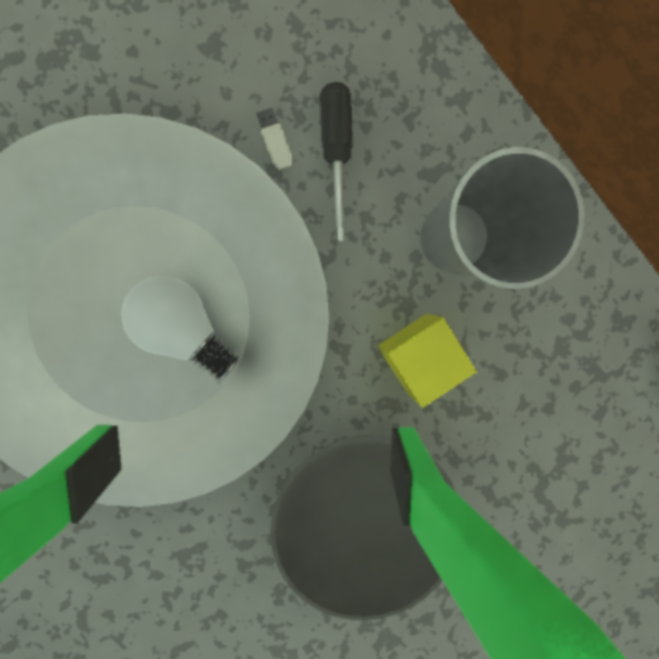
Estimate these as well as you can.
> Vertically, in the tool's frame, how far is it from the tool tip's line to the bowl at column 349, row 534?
down: 179 mm
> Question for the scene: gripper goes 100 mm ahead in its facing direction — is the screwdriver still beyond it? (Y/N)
Y
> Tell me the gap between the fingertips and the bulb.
198 mm
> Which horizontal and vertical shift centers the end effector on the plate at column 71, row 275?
left: 162 mm and up: 22 mm
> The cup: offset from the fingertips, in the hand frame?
right: 142 mm, up: 59 mm and forward: 225 mm
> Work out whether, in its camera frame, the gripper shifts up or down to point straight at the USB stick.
up
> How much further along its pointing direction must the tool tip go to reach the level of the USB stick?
248 mm
